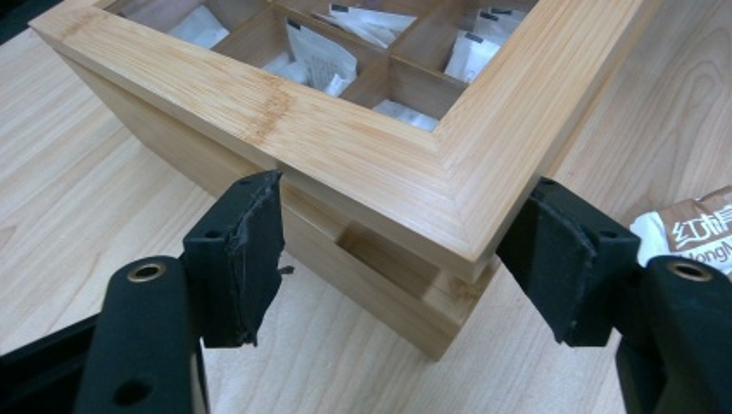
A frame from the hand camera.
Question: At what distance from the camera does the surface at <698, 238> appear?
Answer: 16.4 cm

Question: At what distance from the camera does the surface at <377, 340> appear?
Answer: 17.3 cm

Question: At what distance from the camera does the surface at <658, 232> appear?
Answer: 16.3 cm

